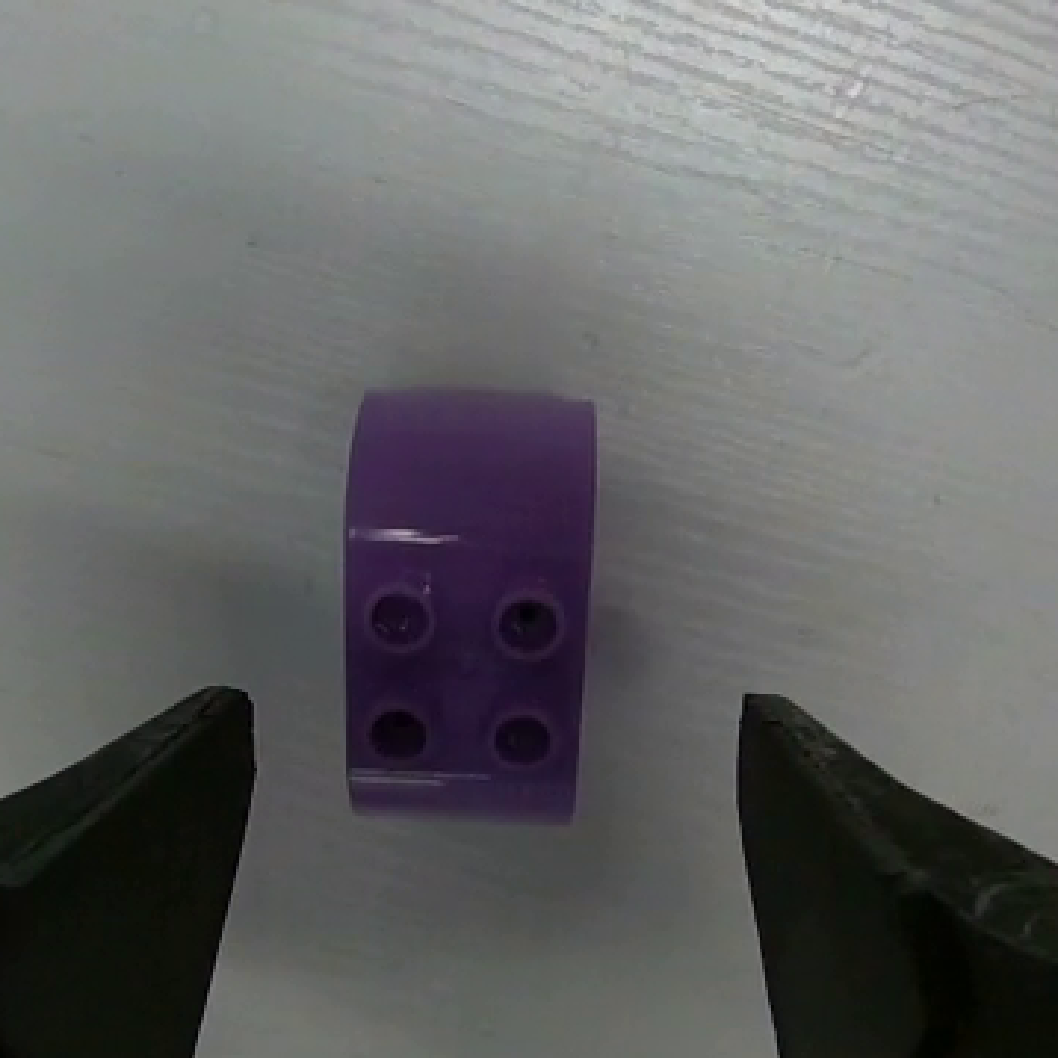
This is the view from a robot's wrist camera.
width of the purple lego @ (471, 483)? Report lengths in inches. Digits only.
1.2
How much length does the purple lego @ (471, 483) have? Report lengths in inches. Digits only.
2.3
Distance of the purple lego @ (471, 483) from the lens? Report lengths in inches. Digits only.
5.8
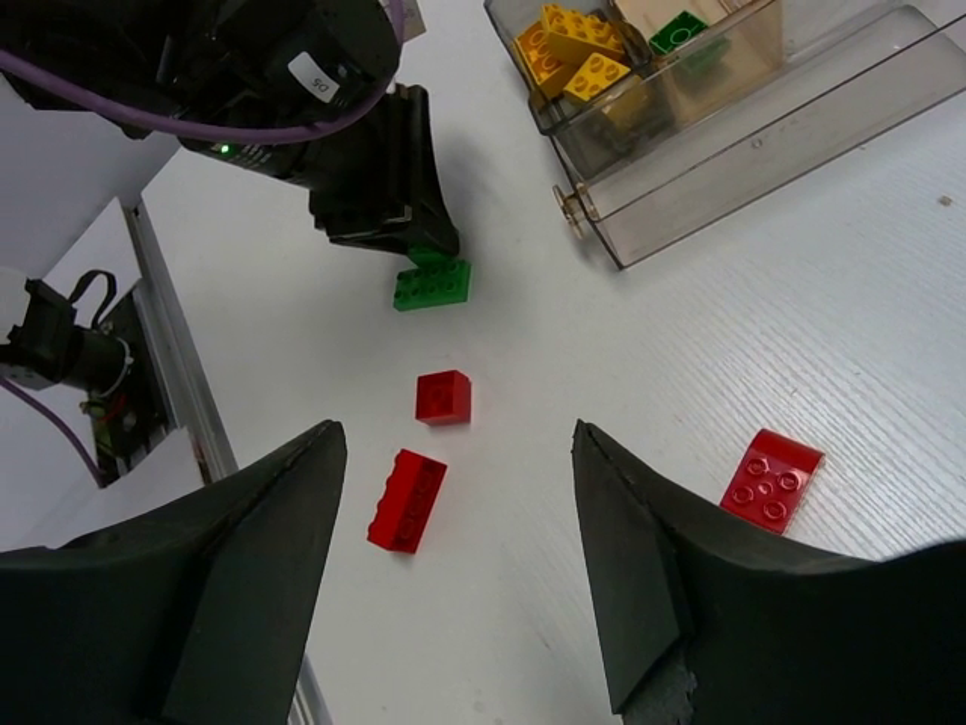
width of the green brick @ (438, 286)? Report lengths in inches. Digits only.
1.3
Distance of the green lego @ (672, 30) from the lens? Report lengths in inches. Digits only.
16.2
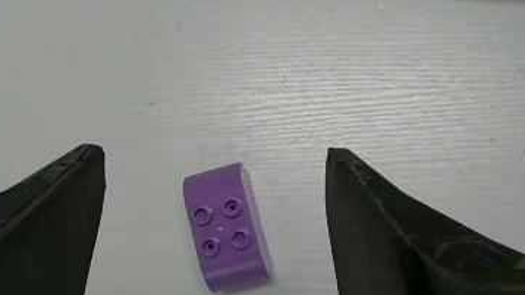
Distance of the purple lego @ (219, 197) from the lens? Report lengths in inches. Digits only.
11.5
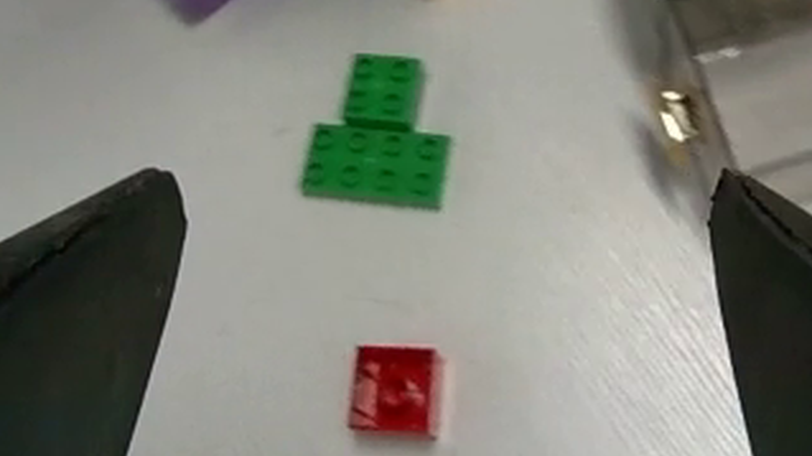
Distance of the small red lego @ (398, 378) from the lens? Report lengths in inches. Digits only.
15.2
